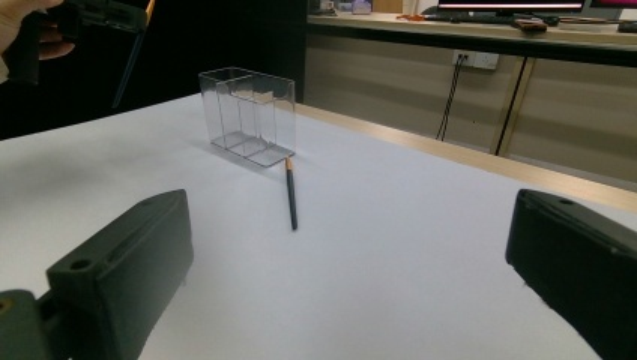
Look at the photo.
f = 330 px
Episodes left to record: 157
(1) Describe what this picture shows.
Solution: A clear divided container and a dark pencil-like stick with a tan end sit on a white tabletop between open gripper jaws, with a hand and another dark device at the upper left and a desk in the background.
(2) what depth is the box at (x=251, y=116) at
Give it in centimetres.
Solution: 39.3
(3) how far between the surface at (x=376, y=233) and the box at (x=251, y=116)
Give it in centimetres.
Solution: 20.4
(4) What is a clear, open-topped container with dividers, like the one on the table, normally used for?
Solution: Holding and sorting small items
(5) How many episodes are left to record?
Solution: There are 157 episodes left to record.
(6) distance from camera to the surface at (x=558, y=53) (centimetres)?
Solution: 89.8
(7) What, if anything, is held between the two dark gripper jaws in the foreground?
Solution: The foreground gripper jaws are open and holding nothing.
